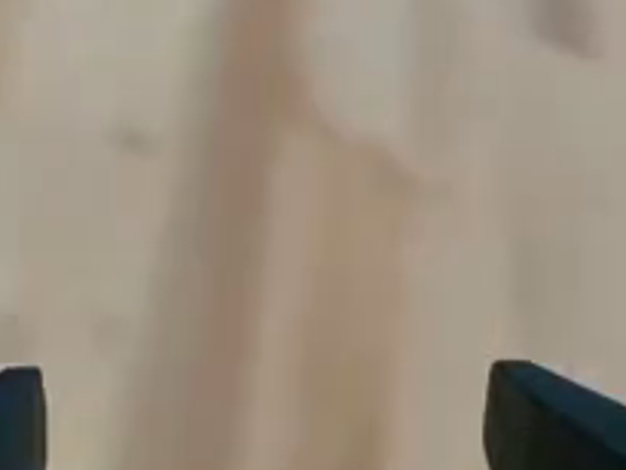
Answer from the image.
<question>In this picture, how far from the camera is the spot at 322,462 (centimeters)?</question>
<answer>approximately 29.9 cm</answer>
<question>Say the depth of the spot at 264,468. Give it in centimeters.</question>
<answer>approximately 29.2 cm</answer>
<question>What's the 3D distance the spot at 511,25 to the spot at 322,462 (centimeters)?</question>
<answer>approximately 23.3 cm</answer>
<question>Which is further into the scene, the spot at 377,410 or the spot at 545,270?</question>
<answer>the spot at 545,270</answer>
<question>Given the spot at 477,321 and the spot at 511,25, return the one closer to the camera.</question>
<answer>the spot at 477,321</answer>
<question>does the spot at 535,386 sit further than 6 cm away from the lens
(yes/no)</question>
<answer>yes</answer>
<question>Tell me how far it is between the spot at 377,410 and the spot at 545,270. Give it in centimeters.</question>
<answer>approximately 9.4 cm</answer>
